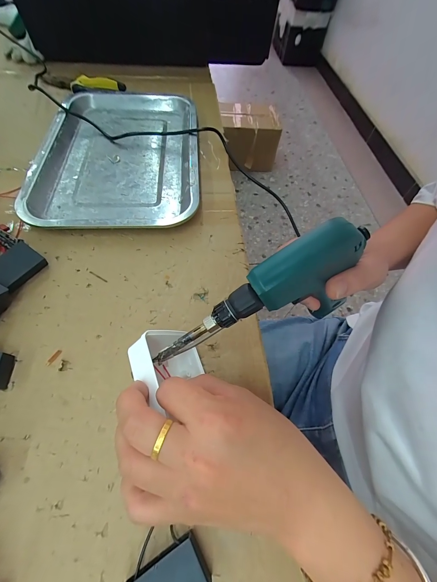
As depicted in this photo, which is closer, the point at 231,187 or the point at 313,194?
the point at 231,187

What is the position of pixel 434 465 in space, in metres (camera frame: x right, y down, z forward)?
(0.134, 0.109, 0.156)

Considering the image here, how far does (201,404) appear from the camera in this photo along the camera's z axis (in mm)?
138

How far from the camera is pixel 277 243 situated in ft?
4.54

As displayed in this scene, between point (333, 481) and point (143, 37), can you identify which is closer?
point (333, 481)

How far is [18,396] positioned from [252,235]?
1298 millimetres

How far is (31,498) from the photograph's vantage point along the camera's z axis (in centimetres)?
17.8

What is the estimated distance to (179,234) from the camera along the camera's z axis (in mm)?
302

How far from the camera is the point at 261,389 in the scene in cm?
22.2

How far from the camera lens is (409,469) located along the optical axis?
174 millimetres

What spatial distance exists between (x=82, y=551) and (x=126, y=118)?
535 millimetres

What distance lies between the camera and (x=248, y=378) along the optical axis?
0.23m

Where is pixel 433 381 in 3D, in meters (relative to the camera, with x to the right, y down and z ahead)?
(0.144, 0.060, 0.168)

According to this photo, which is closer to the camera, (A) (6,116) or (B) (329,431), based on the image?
(B) (329,431)

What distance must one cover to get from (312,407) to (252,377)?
16.5 cm

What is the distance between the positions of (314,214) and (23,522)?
5.487 ft

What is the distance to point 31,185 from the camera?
30.8 centimetres

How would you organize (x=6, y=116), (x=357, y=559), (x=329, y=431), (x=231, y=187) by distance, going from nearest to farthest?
1. (x=357, y=559)
2. (x=329, y=431)
3. (x=231, y=187)
4. (x=6, y=116)

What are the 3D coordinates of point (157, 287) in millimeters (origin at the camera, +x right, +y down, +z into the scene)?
(-65, -4, 267)

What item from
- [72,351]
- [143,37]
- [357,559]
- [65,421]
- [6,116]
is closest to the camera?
[357,559]

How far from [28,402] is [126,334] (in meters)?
0.09

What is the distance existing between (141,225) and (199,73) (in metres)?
0.45

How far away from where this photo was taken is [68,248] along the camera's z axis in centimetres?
28.4
